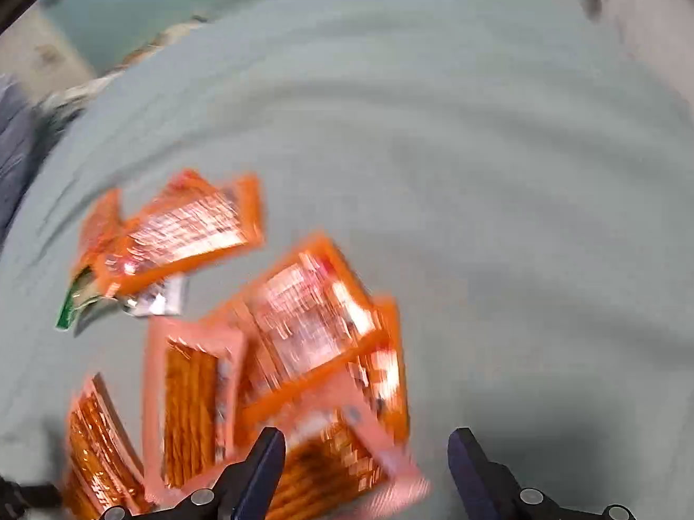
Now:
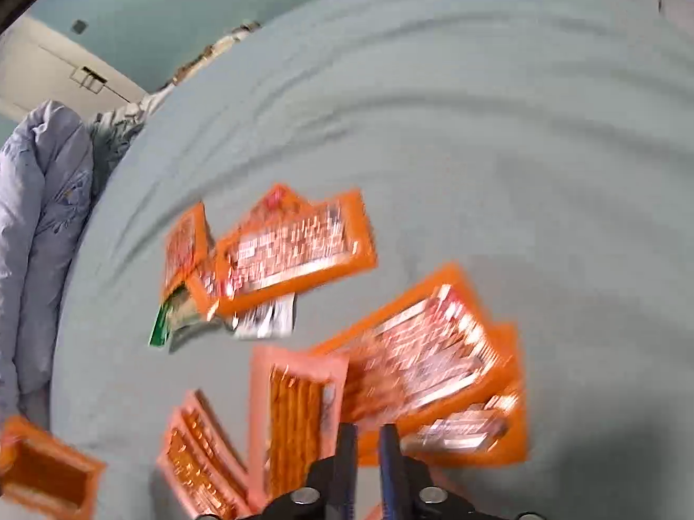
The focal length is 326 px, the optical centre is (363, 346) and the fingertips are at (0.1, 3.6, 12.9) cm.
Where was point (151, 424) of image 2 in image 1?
[53, 409]
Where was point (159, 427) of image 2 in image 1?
[60, 413]
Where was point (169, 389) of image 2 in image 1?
[71, 372]
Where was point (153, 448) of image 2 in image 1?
[57, 434]
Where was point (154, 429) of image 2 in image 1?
[56, 415]
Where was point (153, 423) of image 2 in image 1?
[55, 408]
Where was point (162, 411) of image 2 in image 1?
[64, 395]
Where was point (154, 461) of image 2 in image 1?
[53, 450]
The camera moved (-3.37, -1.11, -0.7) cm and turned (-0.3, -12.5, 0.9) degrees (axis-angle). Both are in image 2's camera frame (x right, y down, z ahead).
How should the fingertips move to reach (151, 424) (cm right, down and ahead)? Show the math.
In image 1: (53, 409)
Lens distortion: too large to triangulate
Estimated depth ≈ 23.4 cm
Right of the camera ≈ -18.5 cm
Down from the camera ≈ 6.8 cm
Offset = (right, down, depth) − fingertips = (-18.5, 6.8, 23.4) − (0.1, 3.6, 12.9) = (-18.6, 3.2, 10.5) cm
Between the fingers? no
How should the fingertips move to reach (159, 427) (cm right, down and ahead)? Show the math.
In image 1: (60, 413)
Lens distortion: too large to triangulate
Estimated depth ≈ 22.9 cm
Right of the camera ≈ -17.2 cm
Down from the camera ≈ 6.9 cm
Offset = (right, down, depth) − fingertips = (-17.2, 6.9, 22.9) − (0.1, 3.6, 12.9) = (-17.3, 3.3, 10.0) cm
Between the fingers? no
